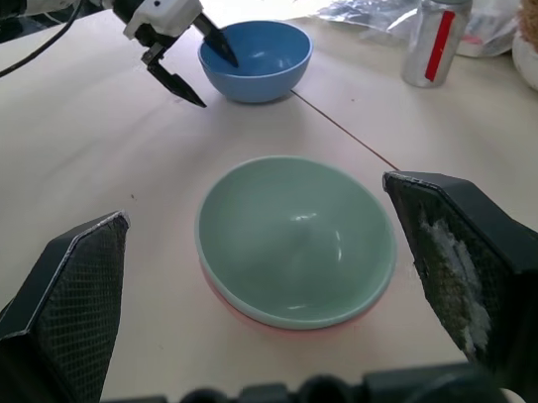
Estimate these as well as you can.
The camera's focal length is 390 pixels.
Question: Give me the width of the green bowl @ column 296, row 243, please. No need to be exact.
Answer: 13 cm

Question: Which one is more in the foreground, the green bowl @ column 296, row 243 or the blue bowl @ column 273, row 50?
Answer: The green bowl

